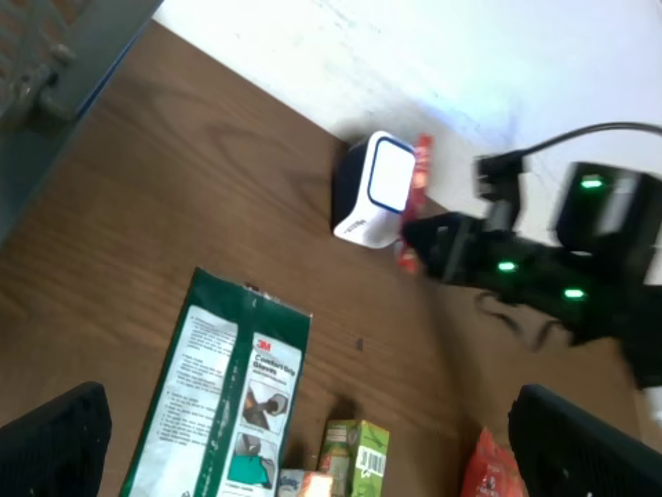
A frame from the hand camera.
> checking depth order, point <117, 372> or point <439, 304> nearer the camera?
point <117, 372>
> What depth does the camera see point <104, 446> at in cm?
around 9.3 cm
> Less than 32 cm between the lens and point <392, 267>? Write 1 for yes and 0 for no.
0
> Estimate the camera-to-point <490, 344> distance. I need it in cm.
around 70.4 cm
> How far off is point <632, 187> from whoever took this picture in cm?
around 32.7 cm
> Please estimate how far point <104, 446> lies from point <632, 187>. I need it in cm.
around 36.2 cm
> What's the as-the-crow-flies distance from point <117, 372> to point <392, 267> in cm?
around 37.2 cm
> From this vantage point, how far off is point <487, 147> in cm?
around 61.6 cm
